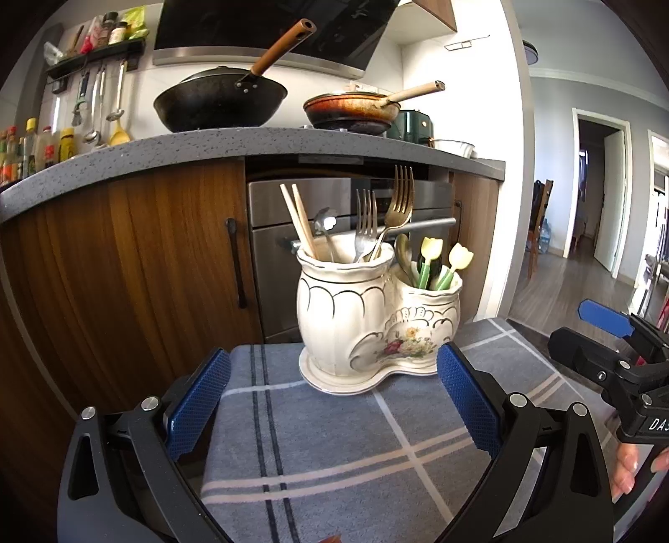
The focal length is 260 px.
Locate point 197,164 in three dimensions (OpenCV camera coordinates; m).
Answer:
(-0.198, -0.161, 0.309)

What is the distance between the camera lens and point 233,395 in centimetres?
24.9

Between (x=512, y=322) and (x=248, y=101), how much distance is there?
1598mm

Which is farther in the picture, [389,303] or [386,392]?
[386,392]

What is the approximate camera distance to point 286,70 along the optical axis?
2.589ft

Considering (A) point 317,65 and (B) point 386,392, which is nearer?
(B) point 386,392

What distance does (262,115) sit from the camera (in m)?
0.540

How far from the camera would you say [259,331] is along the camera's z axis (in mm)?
465

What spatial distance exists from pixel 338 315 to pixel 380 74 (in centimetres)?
137.8

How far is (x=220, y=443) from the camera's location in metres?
0.189

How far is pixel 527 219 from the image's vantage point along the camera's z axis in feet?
3.210

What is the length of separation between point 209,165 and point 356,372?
338 mm

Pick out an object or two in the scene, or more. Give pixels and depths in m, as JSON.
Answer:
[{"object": "cream two-pot ceramic holder", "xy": [376, 322], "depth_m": 0.212}, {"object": "small spoon", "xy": [326, 228], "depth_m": 0.254}, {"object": "grey checked cloth", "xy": [335, 451], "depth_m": 0.192}]

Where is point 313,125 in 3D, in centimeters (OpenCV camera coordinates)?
(-7.1, -50.5, 75.6)

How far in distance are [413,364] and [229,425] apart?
0.206 metres

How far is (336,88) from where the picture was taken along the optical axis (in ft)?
3.087

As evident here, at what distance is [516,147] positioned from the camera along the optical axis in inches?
30.50

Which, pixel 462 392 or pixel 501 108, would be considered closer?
pixel 462 392
